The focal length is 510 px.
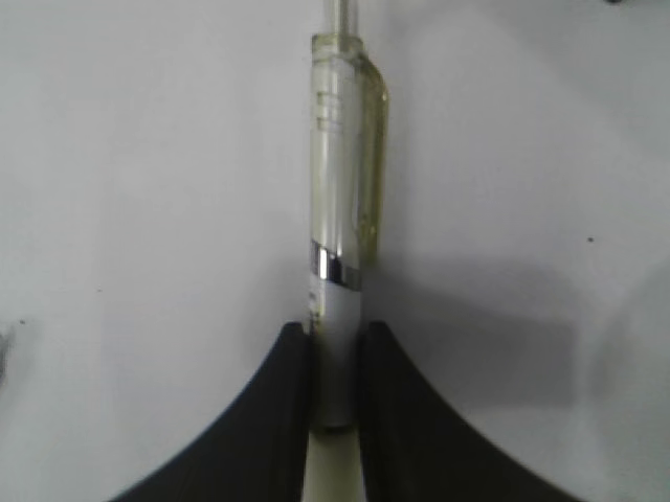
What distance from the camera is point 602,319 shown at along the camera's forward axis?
0.11 meters

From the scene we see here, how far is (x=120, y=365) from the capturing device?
0.12 metres

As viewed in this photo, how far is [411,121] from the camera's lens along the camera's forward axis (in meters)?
0.11

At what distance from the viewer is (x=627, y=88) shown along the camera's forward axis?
103 millimetres

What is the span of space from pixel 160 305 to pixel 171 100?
47mm

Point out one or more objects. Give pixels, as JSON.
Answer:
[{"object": "clear yellowish pen", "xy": [345, 178]}]

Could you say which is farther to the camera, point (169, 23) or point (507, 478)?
point (169, 23)

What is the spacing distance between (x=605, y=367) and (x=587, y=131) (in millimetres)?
51

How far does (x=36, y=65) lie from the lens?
0.378 ft

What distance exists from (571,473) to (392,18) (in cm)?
10.7

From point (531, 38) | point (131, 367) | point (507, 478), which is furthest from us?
point (131, 367)

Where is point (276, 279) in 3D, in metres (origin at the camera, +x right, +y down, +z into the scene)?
(-0.014, 0.011, 0.117)

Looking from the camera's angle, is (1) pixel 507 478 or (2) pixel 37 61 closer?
(1) pixel 507 478

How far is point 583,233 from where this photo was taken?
108 mm

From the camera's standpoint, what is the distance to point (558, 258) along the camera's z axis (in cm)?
10.9

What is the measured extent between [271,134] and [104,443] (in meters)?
0.09

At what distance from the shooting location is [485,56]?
10.5 cm

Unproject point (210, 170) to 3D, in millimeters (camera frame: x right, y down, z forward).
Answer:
(-28, -13, 115)
